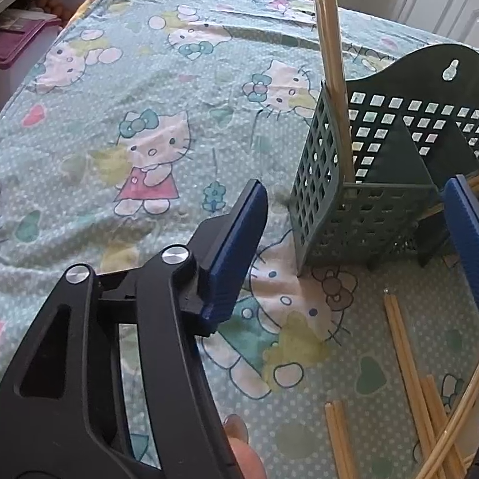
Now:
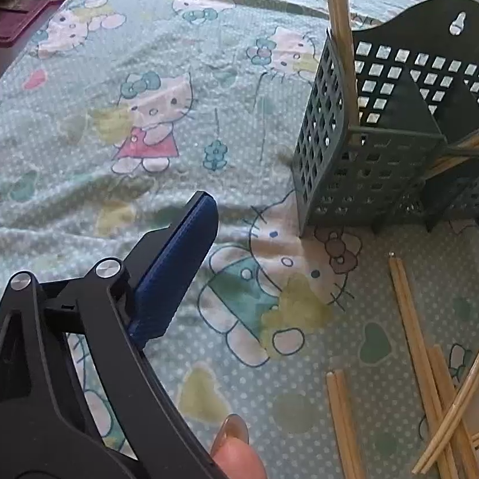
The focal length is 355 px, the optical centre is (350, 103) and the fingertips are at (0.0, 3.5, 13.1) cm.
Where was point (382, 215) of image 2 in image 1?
[376, 255]
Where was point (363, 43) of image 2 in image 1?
[357, 93]
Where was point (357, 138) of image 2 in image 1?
[352, 192]
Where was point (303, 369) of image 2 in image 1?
[302, 400]
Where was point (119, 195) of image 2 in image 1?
[122, 236]
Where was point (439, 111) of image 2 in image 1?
[432, 152]
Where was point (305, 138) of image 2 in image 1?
[301, 183]
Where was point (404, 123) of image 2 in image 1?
[397, 169]
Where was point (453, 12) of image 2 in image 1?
[446, 59]
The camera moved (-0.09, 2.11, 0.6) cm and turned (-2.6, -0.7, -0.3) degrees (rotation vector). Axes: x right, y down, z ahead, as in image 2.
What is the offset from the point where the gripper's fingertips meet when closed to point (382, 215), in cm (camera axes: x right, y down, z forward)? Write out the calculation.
Same point in image 1: (376, 255)
Lens distortion: too large to triangulate
Depth by eye ≈ 24.9 cm
Right of the camera ≈ 2.3 cm
Down from the camera ≈ 8.2 cm
From the fingertips = (right, down, depth) − fingertips = (2.3, 8.2, 24.9) − (0.0, 3.5, 13.1) = (2.3, 4.7, 11.8) cm
Is that point where the fingertips would close? no
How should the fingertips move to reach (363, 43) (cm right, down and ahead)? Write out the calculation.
Same point in image 1: (357, 93)
Lens distortion: small
Without the rotation = (357, 93) rotated by (2.6, 0.7, 0.3) degrees = (361, 77)
Parallax in y = 77 − 43 = 34 px
Pixels from centre = 77 − 103 = -26 px
Depth = (focal length × move down − pixels from centre × move ahead) ÷ parallax = (355 × 2.11 − (-26) × 0.6) ÷ 34 = (749.05 − (-15.6)) ÷ 34 = 764.65 ÷ 34 = 22.5 cm
Right of the camera = (x − centre x) × depth ÷ focal length = (363 − 350) × 22.5 ÷ 355 = 0.8 cm
Down from the camera = (y − centre y) × depth ÷ focal length = (43 − 103) × 22.5 ÷ 355 = -3.8 cm
From the fingertips = (right, down, depth) − fingertips = (0.8, -3.8, 22.5) − (0.0, 3.5, 13.1) = (0.8, -7.3, 9.4) cm
Is that point where the fingertips would close? no
